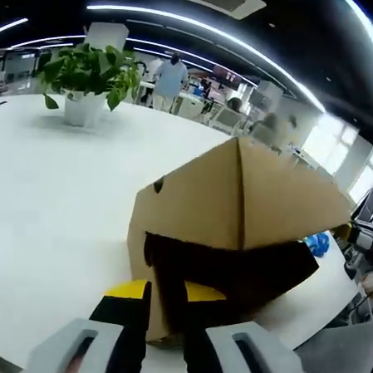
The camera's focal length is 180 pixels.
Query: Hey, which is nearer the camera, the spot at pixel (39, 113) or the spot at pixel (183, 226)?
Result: the spot at pixel (183, 226)
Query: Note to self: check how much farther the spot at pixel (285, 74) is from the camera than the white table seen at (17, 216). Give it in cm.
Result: approximately 297.4 centimetres
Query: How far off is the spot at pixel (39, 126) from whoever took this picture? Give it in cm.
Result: approximately 40.8 centimetres
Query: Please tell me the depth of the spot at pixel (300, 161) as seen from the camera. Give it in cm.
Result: approximately 363.3 centimetres
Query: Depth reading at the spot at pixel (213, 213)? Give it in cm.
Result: approximately 6.9 centimetres
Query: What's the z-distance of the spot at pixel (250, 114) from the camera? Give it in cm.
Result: approximately 325.1 centimetres
